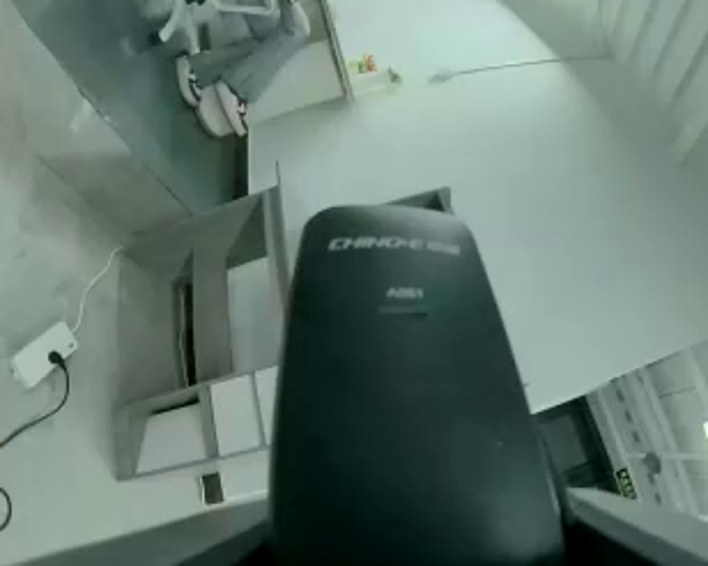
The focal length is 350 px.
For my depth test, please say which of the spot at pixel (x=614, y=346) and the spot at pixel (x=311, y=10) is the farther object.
The spot at pixel (x=311, y=10)

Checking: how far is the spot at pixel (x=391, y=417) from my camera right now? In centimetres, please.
8.3 cm

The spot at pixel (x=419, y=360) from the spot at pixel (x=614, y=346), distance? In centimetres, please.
138.7 cm

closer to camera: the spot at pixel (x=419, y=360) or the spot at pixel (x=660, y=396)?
The spot at pixel (x=419, y=360)

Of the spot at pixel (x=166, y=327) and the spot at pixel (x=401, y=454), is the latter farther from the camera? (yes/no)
No

